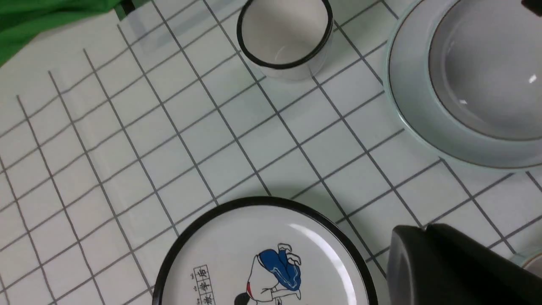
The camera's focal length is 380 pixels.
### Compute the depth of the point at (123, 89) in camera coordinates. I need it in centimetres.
around 40.6 centimetres

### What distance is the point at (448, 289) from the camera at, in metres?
around 0.086 metres

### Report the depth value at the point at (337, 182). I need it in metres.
around 0.342 metres

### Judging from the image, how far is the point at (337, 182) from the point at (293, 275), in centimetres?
around 8.9 centimetres

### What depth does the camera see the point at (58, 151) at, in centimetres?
around 40.7 centimetres

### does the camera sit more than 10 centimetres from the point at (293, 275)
yes

